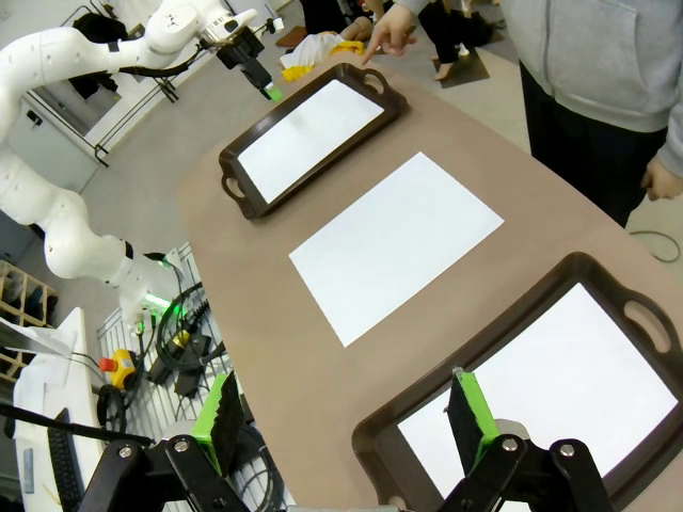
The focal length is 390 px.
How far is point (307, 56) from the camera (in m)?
2.350
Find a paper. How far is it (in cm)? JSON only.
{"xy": [387, 245], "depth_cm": 59.0}
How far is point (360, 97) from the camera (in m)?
0.783
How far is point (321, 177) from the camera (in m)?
0.722
